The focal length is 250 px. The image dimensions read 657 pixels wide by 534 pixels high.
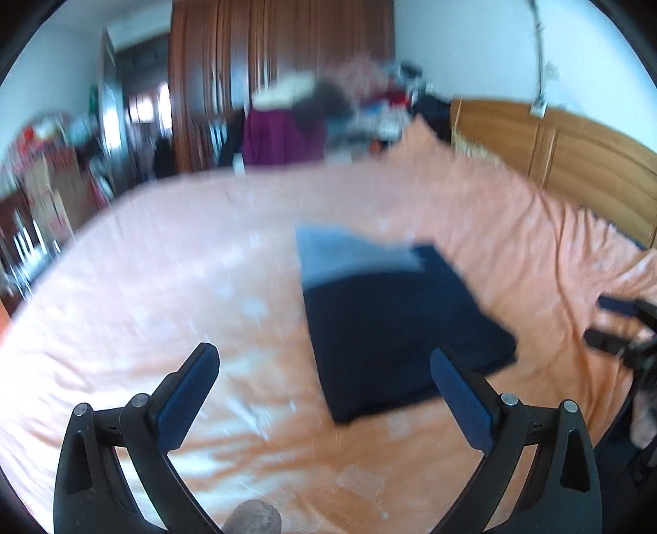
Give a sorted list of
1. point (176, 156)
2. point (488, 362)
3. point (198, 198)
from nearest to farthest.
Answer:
1. point (488, 362)
2. point (198, 198)
3. point (176, 156)

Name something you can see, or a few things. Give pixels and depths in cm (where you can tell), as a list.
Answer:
- wooden headboard (575, 151)
- peach bedspread (164, 267): 46.9 cm
- folded dark navy garment (406, 328): 33.0 cm
- dark wooden wardrobe (279, 54)

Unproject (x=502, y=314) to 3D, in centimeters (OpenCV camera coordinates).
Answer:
(30.6, 7.0, 36.2)

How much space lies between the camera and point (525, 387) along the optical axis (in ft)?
0.781

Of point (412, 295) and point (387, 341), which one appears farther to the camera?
point (412, 295)

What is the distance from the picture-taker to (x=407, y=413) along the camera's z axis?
246mm

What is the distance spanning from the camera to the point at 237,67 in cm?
141.3

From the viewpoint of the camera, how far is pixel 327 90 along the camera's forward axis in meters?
1.351

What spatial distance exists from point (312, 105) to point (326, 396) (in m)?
1.585

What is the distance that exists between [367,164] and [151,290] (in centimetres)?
110.3

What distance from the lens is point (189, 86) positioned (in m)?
1.372

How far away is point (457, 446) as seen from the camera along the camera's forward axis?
20.0cm

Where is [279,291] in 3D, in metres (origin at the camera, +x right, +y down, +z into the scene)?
(-0.082, 0.029, 0.426)

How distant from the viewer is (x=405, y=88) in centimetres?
138.7

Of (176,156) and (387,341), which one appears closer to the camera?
(387,341)

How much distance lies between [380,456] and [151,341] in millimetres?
354

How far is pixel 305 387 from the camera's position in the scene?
0.928 feet

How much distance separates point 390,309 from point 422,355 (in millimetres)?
90
